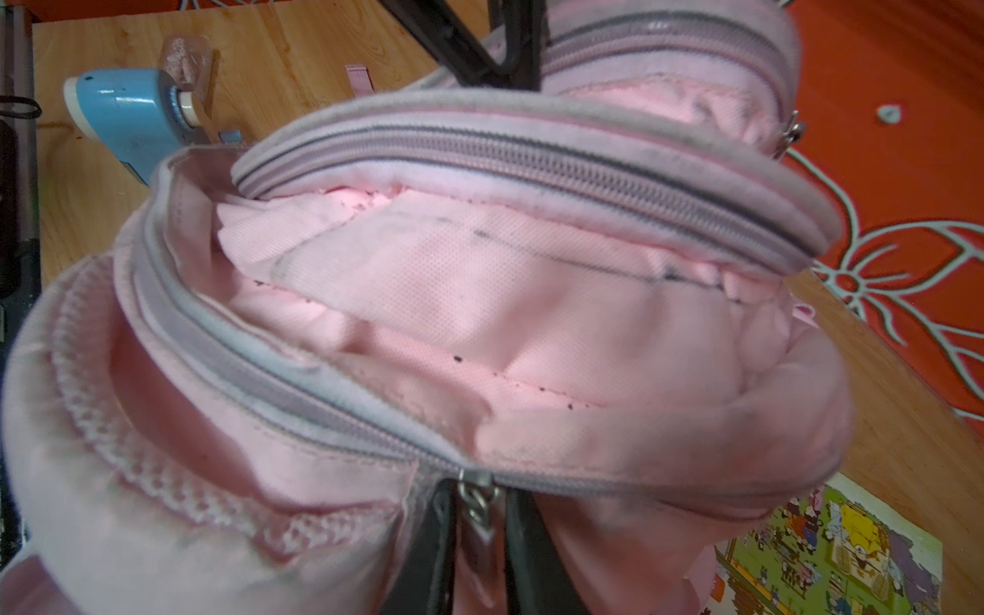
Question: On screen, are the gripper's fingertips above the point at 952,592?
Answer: Yep.

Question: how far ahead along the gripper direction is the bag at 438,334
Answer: 0.014 m.

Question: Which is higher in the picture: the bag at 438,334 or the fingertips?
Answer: The bag at 438,334.

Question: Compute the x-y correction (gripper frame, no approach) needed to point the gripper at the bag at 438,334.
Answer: 0.009 m to the left / 0.039 m up.

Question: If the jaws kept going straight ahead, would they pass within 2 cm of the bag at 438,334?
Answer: Nope.

